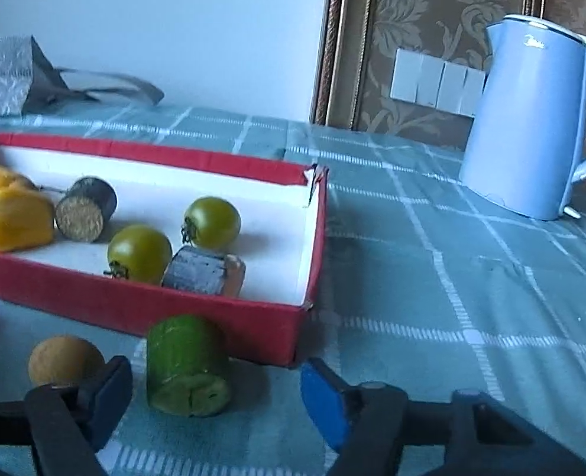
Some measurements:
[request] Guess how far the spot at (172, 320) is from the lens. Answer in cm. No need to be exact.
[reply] 17
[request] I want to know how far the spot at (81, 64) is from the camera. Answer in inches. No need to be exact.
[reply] 29
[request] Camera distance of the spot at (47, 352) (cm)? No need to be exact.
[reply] 14
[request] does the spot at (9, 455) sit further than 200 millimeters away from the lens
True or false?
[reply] False
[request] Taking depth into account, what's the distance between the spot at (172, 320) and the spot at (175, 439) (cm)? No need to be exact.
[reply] 5
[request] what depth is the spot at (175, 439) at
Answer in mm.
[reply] 151
